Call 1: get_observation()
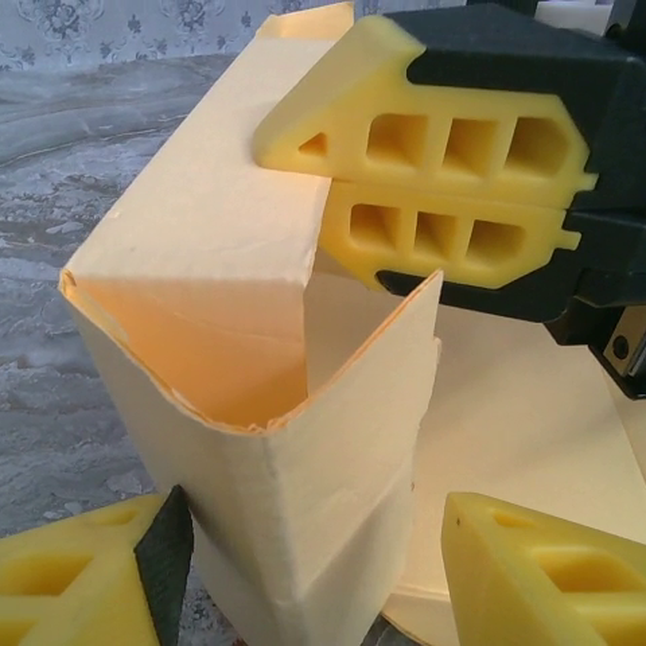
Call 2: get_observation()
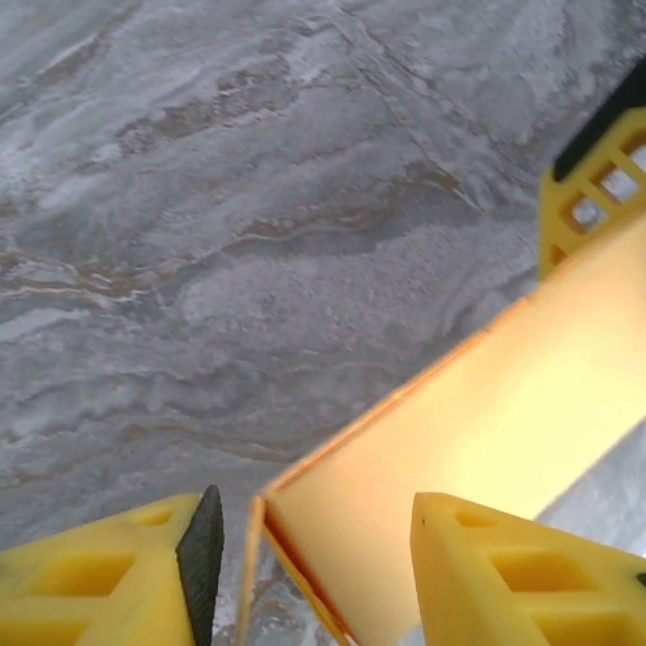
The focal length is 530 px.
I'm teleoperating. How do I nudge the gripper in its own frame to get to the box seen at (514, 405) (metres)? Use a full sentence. To touch the box seen at (514, 405), the robot must shift its gripper 0.05 m right, 0.00 m up and 0.03 m forward.
